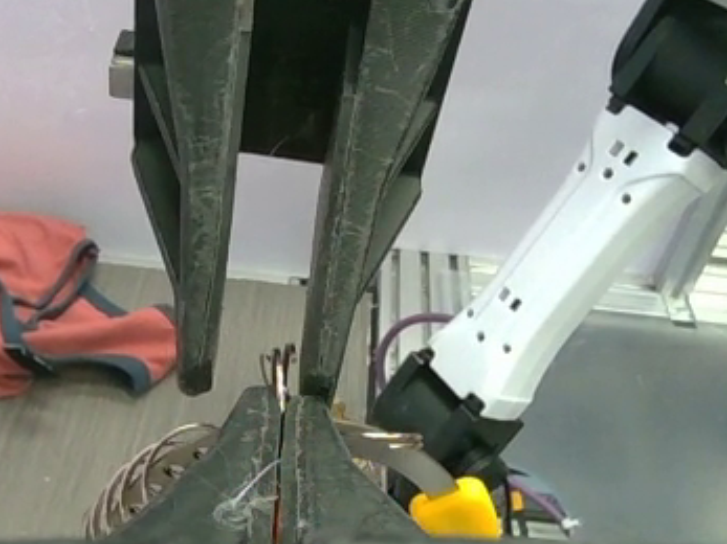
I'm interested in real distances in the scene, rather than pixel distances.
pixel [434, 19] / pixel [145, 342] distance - 22 inches
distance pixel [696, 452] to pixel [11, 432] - 22 inches
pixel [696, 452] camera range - 28 inches
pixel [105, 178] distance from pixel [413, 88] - 28 inches
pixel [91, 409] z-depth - 26 inches
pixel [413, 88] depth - 6 inches
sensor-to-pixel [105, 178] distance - 32 inches
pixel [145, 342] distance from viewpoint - 27 inches
